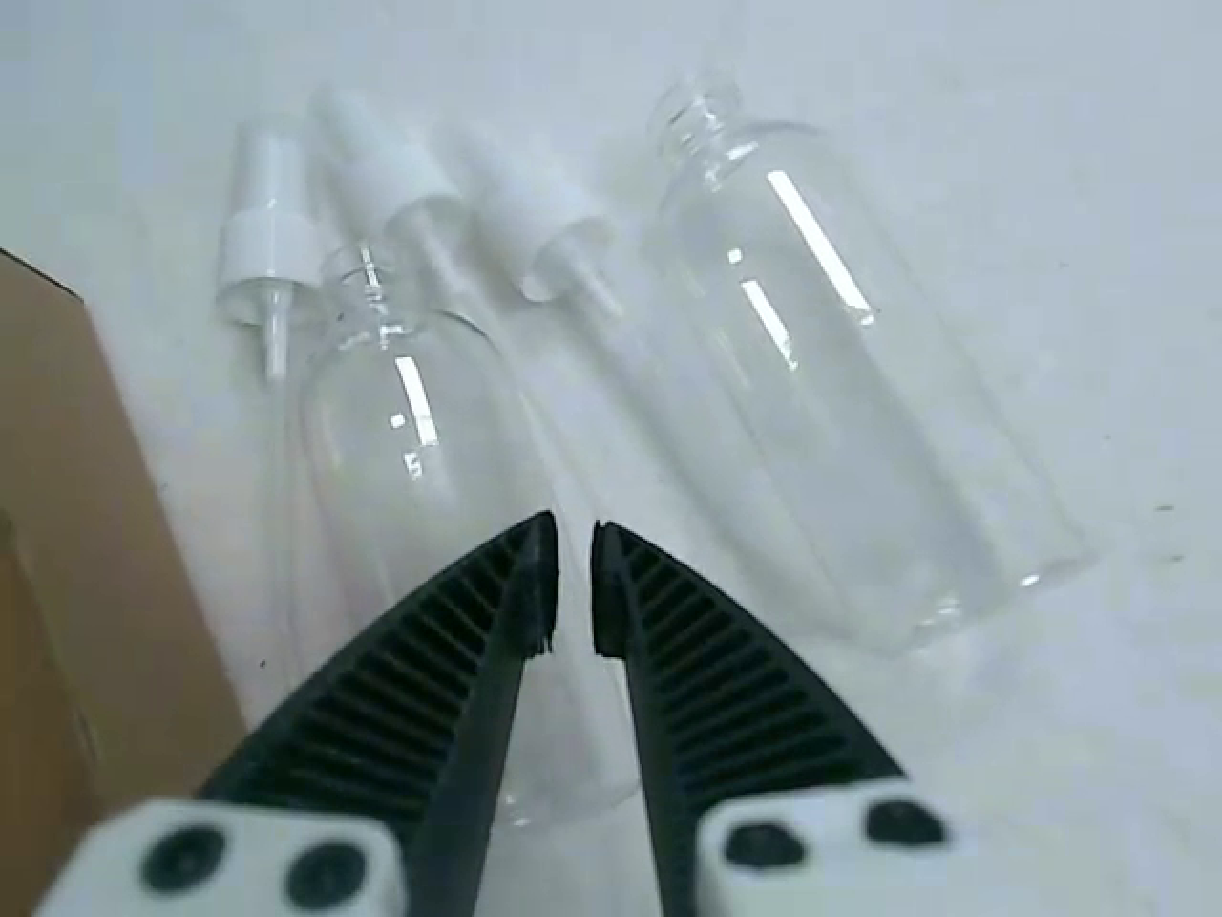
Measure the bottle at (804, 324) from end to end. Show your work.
Physical span ≈ 13.3 cm
Opposite edges: (670, 91), (971, 614)
Apparent span = √((971 − 670)² + (614 − 91)²) = 603 px
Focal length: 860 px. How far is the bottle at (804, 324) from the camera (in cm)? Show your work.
Distance from the camera = focal length × physical span / apparent span = 860 × 13.3 / 603 = 19.0 cm
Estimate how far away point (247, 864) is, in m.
0.07
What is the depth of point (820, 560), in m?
0.17
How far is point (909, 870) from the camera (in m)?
0.07
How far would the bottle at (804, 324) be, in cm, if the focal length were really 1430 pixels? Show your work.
Distance from the camera = focal length × physical span / apparent span = 1430 × 13.3 / 603 = 31.5 cm
